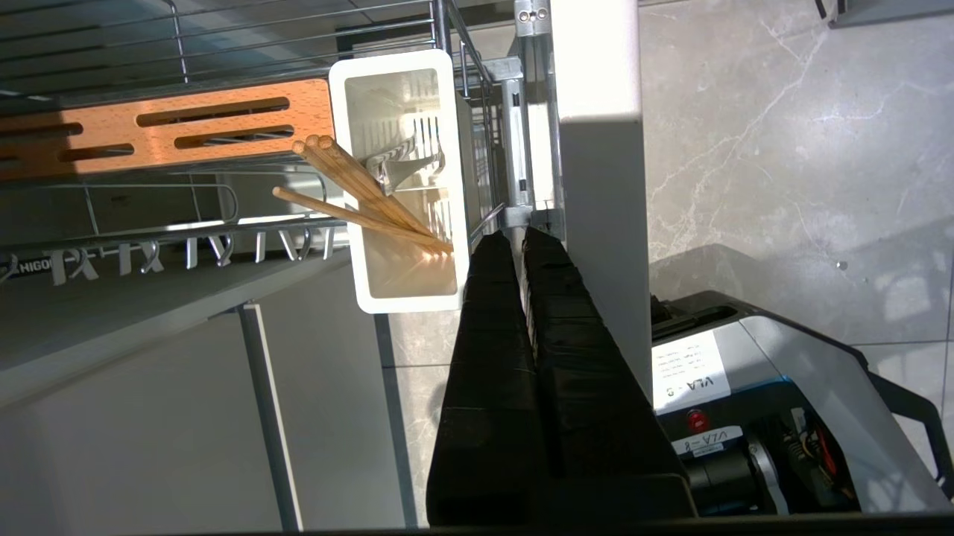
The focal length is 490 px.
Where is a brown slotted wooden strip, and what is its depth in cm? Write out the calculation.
Pixel: (165, 130)
Endpoints: (159, 98), (168, 166)
Span in pixels = sqrt((168 - 159)^2 + (166 - 98)^2) = 69 px
True span: about 4.8 cm
Depth = focal length * true span / span in pixels = 490 * 4.8 / 69 = 34.1 cm
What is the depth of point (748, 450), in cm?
69.1
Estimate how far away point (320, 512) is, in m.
0.599
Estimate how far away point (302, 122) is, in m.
0.334
